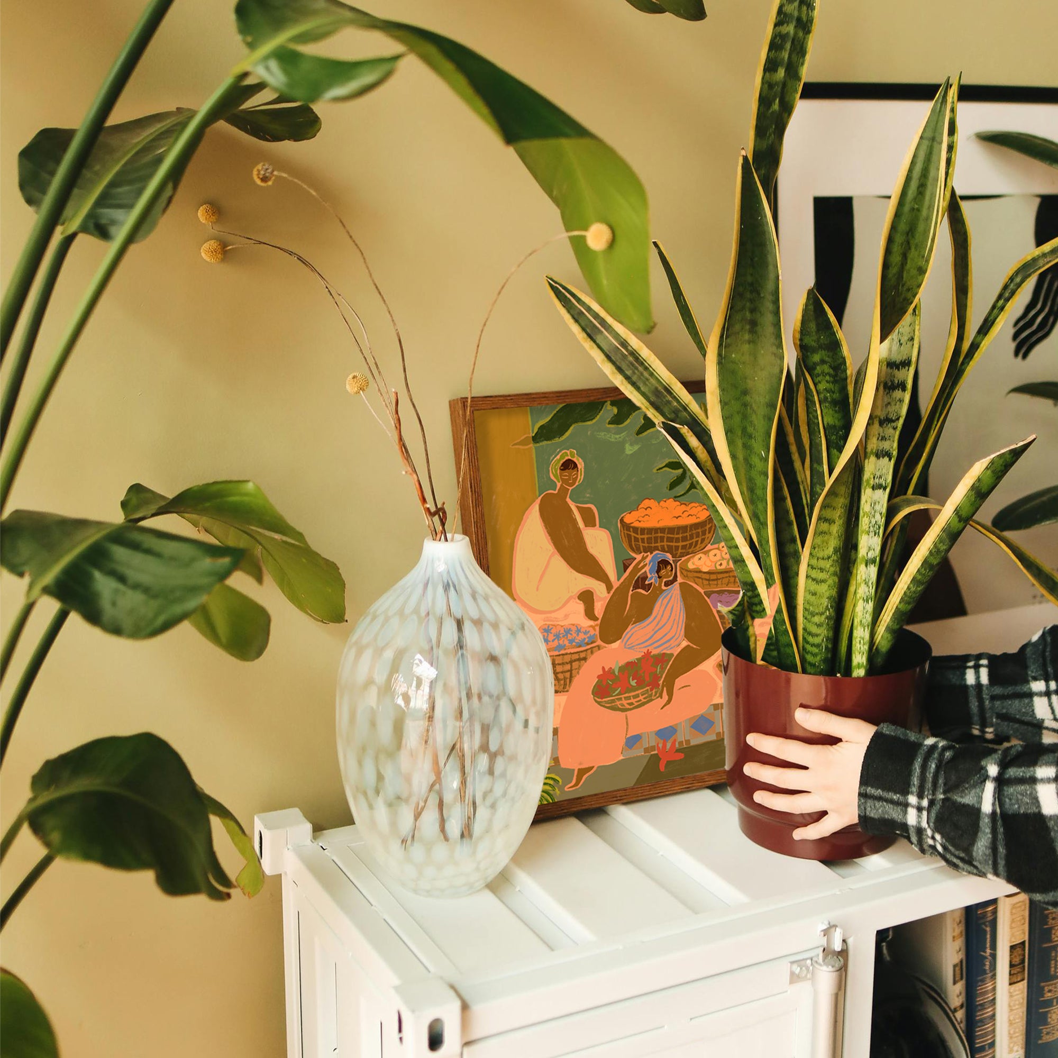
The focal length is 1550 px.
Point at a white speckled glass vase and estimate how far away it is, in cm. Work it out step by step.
Position in the image: (445, 723)
Endpoints: (442, 895), (455, 536)
Apparent size = √((455 − 442)² + (895 − 536)²) = 359 px
True size ≈ 28.0 cm
Depth = focal length × true size ÷ apparent size = 1550 × 28.0 ÷ 359 = 120.9 cm
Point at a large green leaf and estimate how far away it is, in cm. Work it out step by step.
Position in the image: (752, 385)
Endpoints: (744, 152), (786, 668)
Apparent size = √((786 − 744)² + (668 − 152)²) = 518 px
True size ≈ 41.2 cm
Depth = focal length × true size ÷ apparent size = 1550 × 41.2 ÷ 518 = 123.3 cm
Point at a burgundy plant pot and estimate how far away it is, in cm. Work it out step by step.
Position in the image: (775, 717)
Endpoints: (739, 825), (904, 628)
Apparent size = √((904 − 739)² + (825 − 628)²) = 257 px
True size ≈ 21.4 cm
Depth = focal length × true size ÷ apparent size = 1550 × 21.4 ÷ 257 = 129.1 cm
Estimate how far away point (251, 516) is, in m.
1.15
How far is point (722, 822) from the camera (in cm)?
138.7
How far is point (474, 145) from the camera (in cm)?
135.9
